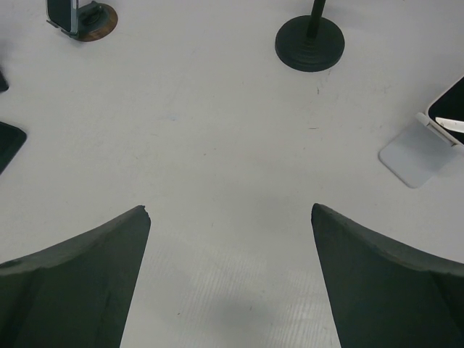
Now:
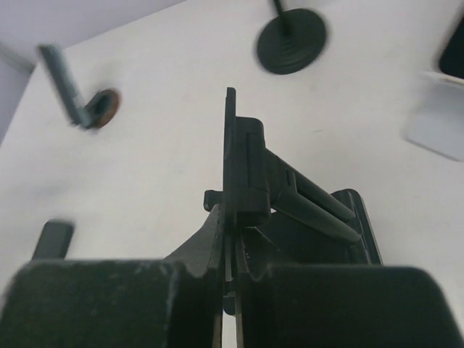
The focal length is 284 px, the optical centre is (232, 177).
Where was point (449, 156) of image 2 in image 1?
[404, 182]
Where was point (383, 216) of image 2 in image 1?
[347, 212]
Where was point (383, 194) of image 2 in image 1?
[351, 195]
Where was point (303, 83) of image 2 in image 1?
[310, 84]
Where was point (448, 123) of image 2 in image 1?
[410, 158]
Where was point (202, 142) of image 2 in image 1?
[203, 99]
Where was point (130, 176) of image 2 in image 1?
[113, 105]
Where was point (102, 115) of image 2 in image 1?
[92, 30]
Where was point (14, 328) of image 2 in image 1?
on the gripper
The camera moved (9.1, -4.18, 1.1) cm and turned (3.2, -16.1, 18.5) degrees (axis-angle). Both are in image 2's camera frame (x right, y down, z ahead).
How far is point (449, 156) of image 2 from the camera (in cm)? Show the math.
In image 1: (404, 182)
Lens distortion: small
Corrected for the turn = (404, 182) rotated by (-3.2, 16.1, -18.5) degrees = (530, 117)
Disparity in x = 530 - 449 = 81 px
Pixels from centre = 530 - 232 = 298 px
Depth = (focal length * move right - pixels from centre * move ahead) / disparity = (284 * 9.1 - 298 * 1.1) / 81 = (2584.4 - 327.8) / 81 = 2256.6 / 81 = 27.9 cm
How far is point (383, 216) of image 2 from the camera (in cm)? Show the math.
In image 1: (347, 212)
Lens distortion: small
Corrected for the turn = (347, 212) rotated by (-3.2, 16.1, -18.5) degrees = (464, 176)
Disparity in x = 464 - 383 = 81 px
Pixels from centre = 464 - 232 = 232 px
Depth = (focal length * move right - pixels from centre * move ahead) / disparity = (284 * 9.1 - 232 * 1.1) / 81 = (2584.4 - 255.2) / 81 = 2329.2 / 81 = 28.8 cm
